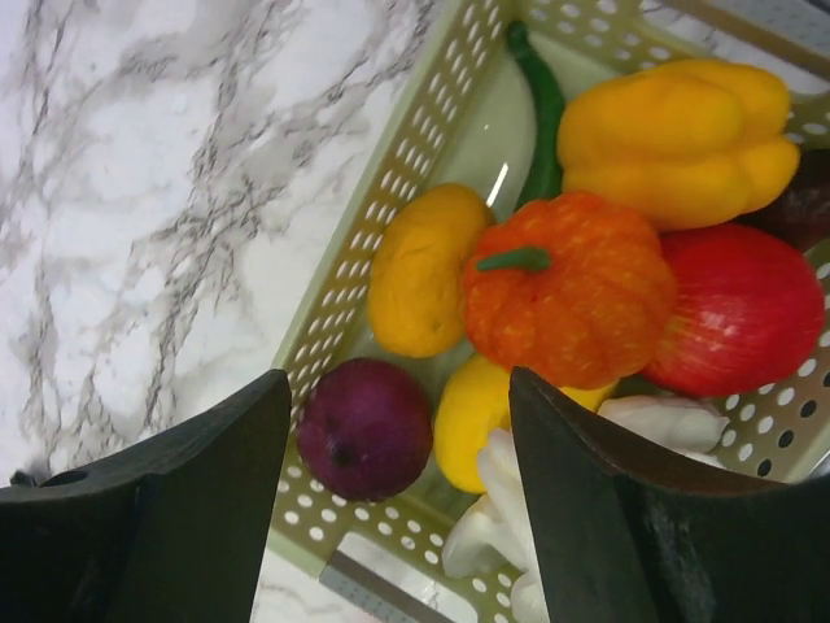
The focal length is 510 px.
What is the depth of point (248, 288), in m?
0.32
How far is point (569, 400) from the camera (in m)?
0.11
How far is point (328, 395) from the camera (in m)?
0.26
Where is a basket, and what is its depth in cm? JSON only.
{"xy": [459, 126], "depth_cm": 27.3}
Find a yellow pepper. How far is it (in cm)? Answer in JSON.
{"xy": [678, 142], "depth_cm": 18.0}
